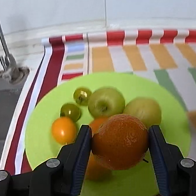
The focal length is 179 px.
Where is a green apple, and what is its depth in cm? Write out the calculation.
Position in the image: (105, 101)
Edges: (87, 108), (123, 96)
Size in the image = sqrt((123 - 87)^2 + (108 - 96)^2) = 38 px
Real size ≈ 4.9 cm
Depth = focal length * real size / size in the image = 179 * 4.9 / 38 = 23.1 cm
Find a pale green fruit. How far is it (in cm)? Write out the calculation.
Position in the image: (145, 109)
Edges: (130, 101), (161, 120)
Size in the image = sqrt((161 - 130)^2 + (120 - 101)^2) = 36 px
Real size ≈ 4.5 cm
Depth = focal length * real size / size in the image = 179 * 4.5 / 36 = 22.4 cm
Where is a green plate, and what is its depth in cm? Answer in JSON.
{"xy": [159, 90], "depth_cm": 27.8}
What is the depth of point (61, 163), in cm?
7.4
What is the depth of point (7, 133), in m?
0.247
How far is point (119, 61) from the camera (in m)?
0.376
